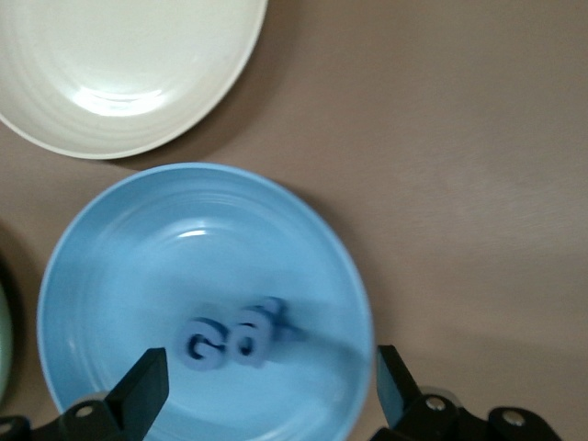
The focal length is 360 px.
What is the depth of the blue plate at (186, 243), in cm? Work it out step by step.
True size ≈ 19.3 cm
Edge pixels: (39, 302), (367, 302)
Size in pixels = 367 - 39 = 328 px
Depth = focal length · true size / size in pixels = 360 · 19.3 / 328 = 21.2 cm
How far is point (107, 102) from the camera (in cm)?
22.6
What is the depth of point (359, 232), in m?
0.213
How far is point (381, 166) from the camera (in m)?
0.209
